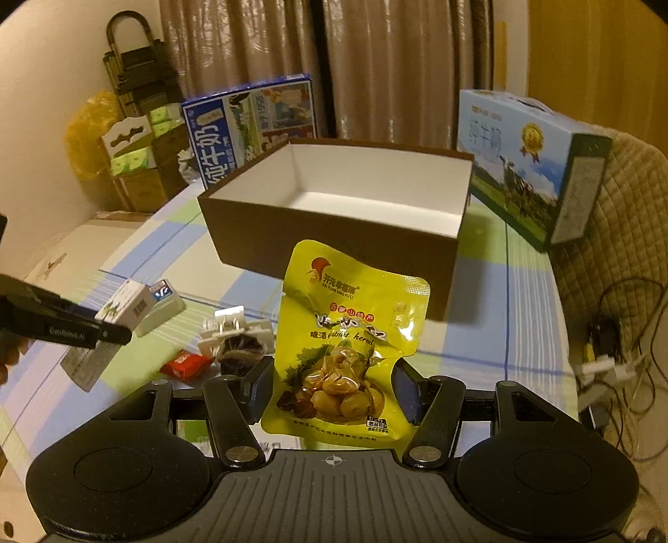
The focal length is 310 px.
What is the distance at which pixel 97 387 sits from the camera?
311mm

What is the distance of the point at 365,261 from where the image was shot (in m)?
0.334

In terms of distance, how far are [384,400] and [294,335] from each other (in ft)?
0.163

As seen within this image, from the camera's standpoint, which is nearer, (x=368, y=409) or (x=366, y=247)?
(x=368, y=409)

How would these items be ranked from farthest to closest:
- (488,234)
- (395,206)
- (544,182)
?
(395,206) > (488,234) > (544,182)

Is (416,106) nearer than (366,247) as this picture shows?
No

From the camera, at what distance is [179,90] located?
5.324 feet

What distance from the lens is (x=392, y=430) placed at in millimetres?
124

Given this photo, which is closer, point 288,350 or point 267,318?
point 288,350

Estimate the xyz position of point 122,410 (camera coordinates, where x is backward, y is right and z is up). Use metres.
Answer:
(-0.066, -0.057, -0.033)

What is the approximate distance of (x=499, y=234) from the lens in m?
0.461

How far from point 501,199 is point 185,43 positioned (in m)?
2.052

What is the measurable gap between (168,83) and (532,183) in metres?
2.197

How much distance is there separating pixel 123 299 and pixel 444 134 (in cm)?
143.9

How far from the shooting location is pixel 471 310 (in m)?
0.357

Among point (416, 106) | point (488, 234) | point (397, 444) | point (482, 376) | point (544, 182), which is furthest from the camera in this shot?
point (416, 106)

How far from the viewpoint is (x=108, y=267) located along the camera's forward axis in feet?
1.677

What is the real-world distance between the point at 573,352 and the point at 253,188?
0.803 m

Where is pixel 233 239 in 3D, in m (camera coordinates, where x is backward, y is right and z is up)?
(-0.417, -0.140, 0.070)

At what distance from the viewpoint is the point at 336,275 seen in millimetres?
151

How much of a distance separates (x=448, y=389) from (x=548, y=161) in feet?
1.391

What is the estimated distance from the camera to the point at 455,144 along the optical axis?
4.167ft

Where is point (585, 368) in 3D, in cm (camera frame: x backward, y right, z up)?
(-53.5, 58.7, -18.4)
